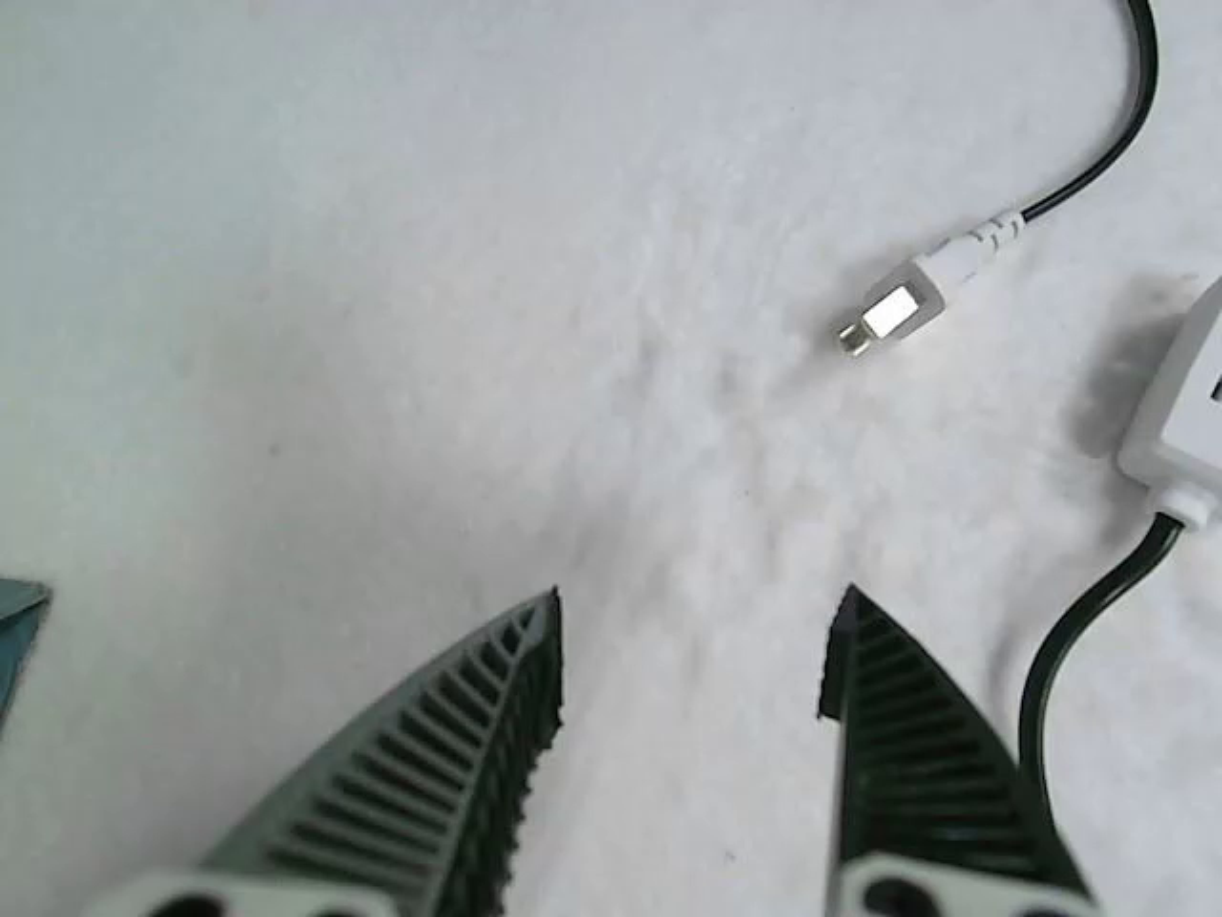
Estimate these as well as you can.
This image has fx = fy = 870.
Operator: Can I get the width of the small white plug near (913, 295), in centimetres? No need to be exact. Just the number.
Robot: 1
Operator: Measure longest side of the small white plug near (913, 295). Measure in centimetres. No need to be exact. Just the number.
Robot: 5
